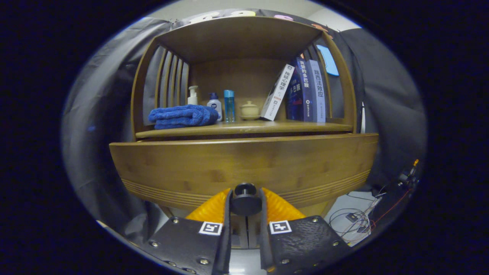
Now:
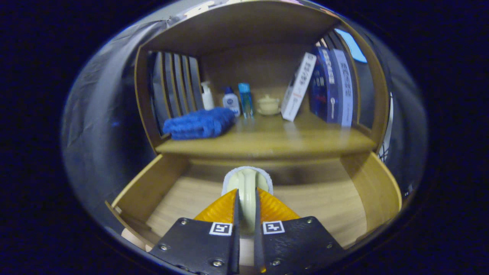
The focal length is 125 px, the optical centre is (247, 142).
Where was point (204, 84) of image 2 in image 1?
[191, 88]
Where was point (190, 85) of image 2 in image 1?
[179, 86]
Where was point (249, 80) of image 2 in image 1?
[233, 88]
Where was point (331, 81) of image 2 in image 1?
[306, 86]
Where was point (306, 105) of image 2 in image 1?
[283, 113]
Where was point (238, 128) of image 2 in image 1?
[222, 123]
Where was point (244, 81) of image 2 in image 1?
[229, 88]
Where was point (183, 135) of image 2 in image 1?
[169, 122]
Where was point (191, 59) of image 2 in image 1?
[184, 63]
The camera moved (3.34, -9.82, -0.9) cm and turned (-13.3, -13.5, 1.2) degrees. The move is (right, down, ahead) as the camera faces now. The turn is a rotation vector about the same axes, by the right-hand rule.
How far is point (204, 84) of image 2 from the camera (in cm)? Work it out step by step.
Match in image 1: (191, 88)
Lens distortion: too large to triangulate
Depth ≈ 42.7 cm
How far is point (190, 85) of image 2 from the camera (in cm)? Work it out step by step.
Match in image 1: (179, 86)
Lens distortion: too large to triangulate
Depth ≈ 41.3 cm
